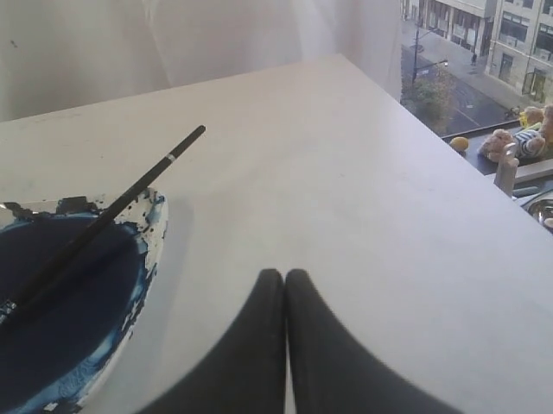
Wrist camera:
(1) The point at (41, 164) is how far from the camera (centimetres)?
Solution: 53.9 centimetres.
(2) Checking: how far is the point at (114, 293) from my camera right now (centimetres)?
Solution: 33.6 centimetres.
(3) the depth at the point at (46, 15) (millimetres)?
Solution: 676 millimetres.
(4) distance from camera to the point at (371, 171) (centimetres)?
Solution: 43.5 centimetres.
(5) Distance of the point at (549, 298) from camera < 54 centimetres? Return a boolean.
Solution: True
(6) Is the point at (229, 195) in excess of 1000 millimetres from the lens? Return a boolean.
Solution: False
